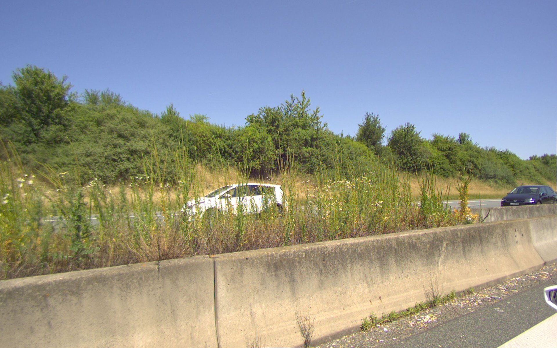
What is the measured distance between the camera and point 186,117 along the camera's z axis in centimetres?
2872

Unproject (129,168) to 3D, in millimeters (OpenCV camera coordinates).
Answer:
(-11752, -607, 22162)

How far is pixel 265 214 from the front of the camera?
404cm

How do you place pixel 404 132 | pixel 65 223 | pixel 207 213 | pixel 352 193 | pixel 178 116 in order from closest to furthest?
pixel 207 213 → pixel 352 193 → pixel 65 223 → pixel 178 116 → pixel 404 132

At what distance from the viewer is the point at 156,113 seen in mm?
30332

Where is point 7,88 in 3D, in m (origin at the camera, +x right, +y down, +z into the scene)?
(-20.38, -6.25, 21.31)

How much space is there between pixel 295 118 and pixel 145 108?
53.7 feet

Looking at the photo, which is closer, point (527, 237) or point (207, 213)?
point (207, 213)

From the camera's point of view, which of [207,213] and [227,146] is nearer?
[207,213]

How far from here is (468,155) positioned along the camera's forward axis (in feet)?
174

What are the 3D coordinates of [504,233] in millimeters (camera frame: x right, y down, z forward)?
(3780, 937, 4814)

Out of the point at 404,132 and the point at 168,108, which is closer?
the point at 168,108

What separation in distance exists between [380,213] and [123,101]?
96.0 feet

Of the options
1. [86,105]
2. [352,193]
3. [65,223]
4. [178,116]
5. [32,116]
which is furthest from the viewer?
[178,116]

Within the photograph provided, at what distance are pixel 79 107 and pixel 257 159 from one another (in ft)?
51.1

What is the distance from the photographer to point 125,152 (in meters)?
23.0

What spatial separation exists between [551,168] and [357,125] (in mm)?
60053

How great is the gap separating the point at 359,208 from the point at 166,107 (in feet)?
102

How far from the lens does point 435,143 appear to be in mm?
50425

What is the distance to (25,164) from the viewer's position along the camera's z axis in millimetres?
20437

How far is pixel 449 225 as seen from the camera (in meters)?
4.14

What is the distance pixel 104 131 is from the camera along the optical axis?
2201 cm

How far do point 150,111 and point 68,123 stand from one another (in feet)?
26.6
